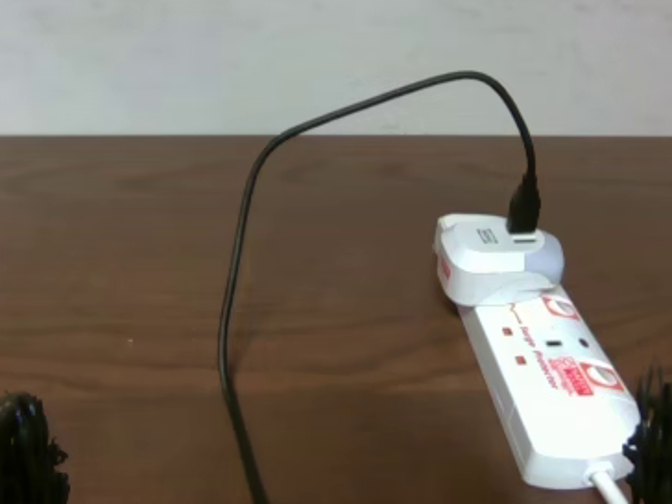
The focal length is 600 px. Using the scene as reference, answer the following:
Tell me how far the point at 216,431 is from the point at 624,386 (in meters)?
0.208

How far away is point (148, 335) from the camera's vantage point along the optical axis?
356 mm

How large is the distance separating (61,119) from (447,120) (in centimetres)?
39.0

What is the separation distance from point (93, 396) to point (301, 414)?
111 millimetres

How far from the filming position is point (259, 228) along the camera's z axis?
45.7 centimetres

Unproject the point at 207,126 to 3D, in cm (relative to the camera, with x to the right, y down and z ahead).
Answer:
(-13.0, -12.8, 60.3)

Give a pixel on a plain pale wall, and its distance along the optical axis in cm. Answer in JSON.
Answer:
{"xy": [301, 10], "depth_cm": 54.5}

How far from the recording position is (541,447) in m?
0.270

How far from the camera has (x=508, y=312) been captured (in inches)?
13.58

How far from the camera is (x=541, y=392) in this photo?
0.971ft

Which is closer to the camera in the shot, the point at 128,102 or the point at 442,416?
the point at 442,416

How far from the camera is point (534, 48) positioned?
22.63 inches

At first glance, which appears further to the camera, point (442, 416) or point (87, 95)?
point (87, 95)

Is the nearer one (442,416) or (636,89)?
(442,416)

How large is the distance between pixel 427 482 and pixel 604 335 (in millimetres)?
163

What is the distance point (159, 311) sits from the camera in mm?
376

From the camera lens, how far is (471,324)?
352 millimetres

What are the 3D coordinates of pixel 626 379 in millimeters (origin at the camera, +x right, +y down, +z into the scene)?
(164, 72, 340)
